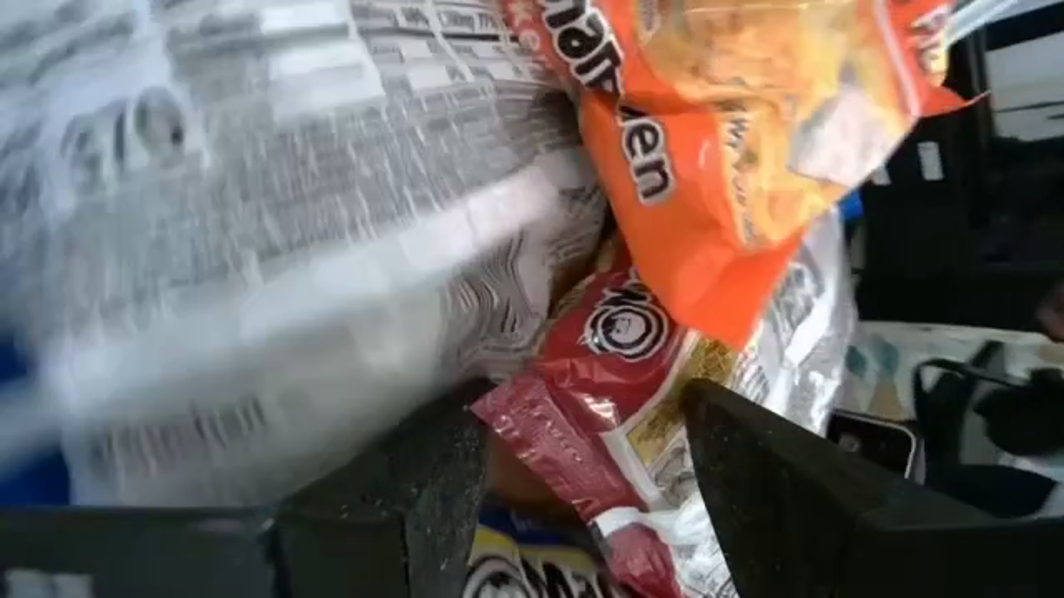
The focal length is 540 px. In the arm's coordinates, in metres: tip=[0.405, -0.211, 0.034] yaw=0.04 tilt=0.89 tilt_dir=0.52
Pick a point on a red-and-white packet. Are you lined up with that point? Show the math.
Red-and-white packet: pixel (572, 391)
Spot straight below the gripper: (586, 397)
Gap right in the picture ≈ -0.015 m
Gap up in the picture ≈ 0.004 m
Picture right, in the arm's axes = (cos(yaw), sin(yaw)) = (cos(0.04), sin(0.04)) = (0.999, 0.040)
Picture up, in the arm's axes = (-sin(yaw), cos(yaw)) = (-0.040, 0.999)
Move = gap right × picture right + gap up × picture up = -0.015 × (0.999, 0.040) + 0.004 × (-0.040, 0.999) = (-0.015, 0.003) m
Target = tip + move = (0.405, -0.211) + (-0.015, 0.003) = (0.390, -0.208) m
Distance to move = √((-0.015)² + 0.003²) = 0.015 m
Lined up (within 0.02 m)? 0.015 < 0.02, so yes
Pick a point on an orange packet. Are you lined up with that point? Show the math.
Orange packet: pixel (750, 115)
Spot straight below the gripper: (586, 397)
Gap right in the picture ≈ 0.007 m
Gap up in the picture ≈ 0.052 m
Picture right, in the arm's axes = (cos(yaw), sin(yaw)) = (cos(0.04), sin(0.04)) = (0.999, 0.040)
Picture up, in the arm's axes = (-sin(yaw), cos(yaw)) = (-0.040, 0.999)
Move = gap right × picture right + gap up × picture up = 0.007 × (0.999, 0.040) + 0.052 × (-0.040, 0.999) = (0.005, 0.052) m
Target = tip + move = (0.405, -0.211) + (0.005, 0.052) = (0.410, -0.159) m
Distance to move = √(0.005² + 0.052²) = 0.052 m
Lined up (within 0.02 m)? 0.052 ≥ 0.02, so no
